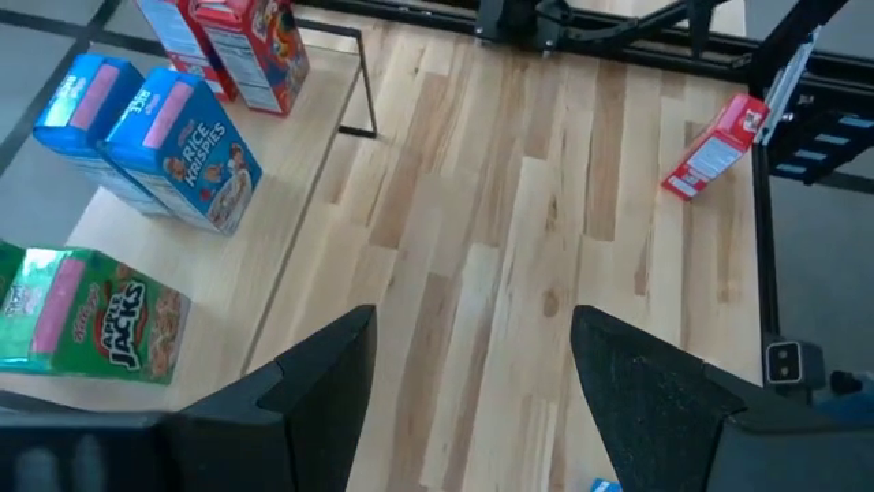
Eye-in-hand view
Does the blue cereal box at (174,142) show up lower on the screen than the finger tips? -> no
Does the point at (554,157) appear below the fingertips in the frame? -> no
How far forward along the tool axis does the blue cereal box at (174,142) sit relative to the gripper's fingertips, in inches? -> 8.5
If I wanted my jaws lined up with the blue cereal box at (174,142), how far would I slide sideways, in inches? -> left by 7.7
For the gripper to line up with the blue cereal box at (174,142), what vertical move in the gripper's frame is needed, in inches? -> up by 0.8
